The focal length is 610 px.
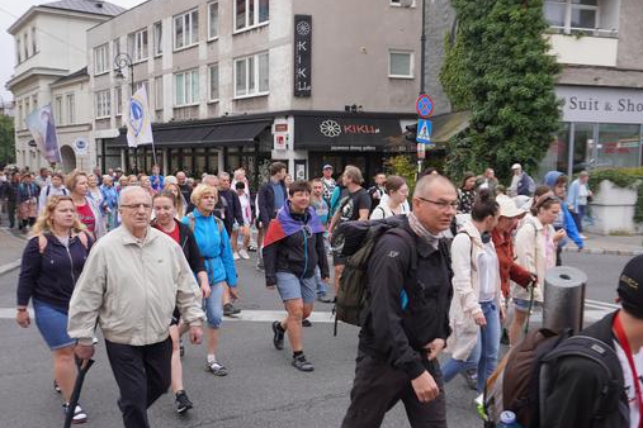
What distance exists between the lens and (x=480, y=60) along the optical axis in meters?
19.1

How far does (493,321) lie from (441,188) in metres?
2.26

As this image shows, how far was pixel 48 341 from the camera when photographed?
15.4 ft

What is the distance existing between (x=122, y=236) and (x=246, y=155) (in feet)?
75.8

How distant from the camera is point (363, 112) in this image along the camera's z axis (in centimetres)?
2421

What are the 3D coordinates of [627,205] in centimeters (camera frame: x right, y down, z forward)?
(874, -23, 1742)

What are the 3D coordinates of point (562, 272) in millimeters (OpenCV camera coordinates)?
(1020, 250, 2574)

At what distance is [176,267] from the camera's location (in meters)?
4.17

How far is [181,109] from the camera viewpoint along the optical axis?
31.4 metres

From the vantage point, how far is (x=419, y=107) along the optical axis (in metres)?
14.4

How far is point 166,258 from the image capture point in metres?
4.08

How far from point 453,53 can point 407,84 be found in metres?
4.21

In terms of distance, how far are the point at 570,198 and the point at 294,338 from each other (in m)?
12.6

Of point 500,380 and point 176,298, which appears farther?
point 176,298

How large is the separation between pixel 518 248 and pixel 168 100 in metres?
29.0

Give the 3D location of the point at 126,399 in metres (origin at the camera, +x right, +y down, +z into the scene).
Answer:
(-1.23, 1.17, 3.85)

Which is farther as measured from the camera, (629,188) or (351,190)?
(629,188)

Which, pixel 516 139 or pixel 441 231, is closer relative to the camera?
pixel 441 231

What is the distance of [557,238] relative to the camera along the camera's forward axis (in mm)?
6536

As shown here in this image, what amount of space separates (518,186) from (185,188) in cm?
887

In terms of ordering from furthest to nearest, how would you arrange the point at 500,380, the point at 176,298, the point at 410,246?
the point at 176,298 > the point at 410,246 > the point at 500,380

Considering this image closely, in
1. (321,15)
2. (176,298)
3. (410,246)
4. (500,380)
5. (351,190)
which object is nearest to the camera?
(500,380)

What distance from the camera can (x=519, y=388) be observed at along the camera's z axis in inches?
79.9
